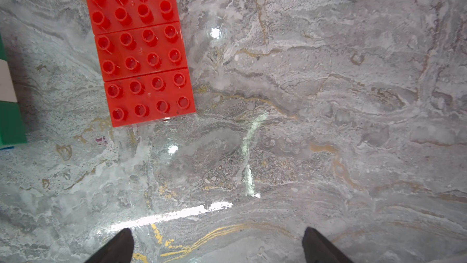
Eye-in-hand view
Along the gripper's pointing direction, the red slab seen at x=156, y=96 lies ahead of the fingertips by seventy-one millimetres.
The sideways and vertical offset from the gripper's axis to the red slab seen at x=156, y=96 is forty-seven millimetres left and fifty-four millimetres up.
